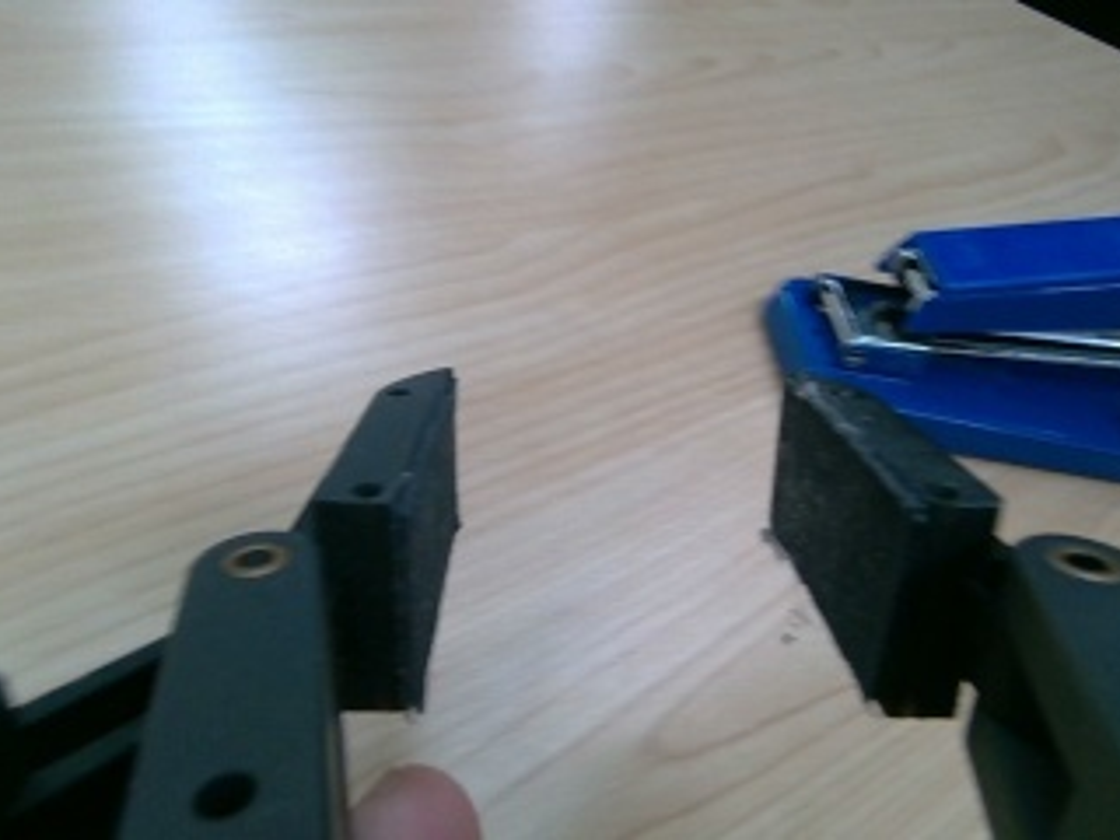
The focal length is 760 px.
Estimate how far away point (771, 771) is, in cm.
12.4
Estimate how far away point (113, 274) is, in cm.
17.3
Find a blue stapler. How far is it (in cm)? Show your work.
Location: (1065, 341)
Endpoints: (1025, 225), (1025, 463)
Size in pixels = 463 − 225 = 238 px
True size ≈ 5.7 cm
Distance = focal length × true size ÷ size in pixels = 760 × 5.7 ÷ 238 = 18.2 cm
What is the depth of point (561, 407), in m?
0.17
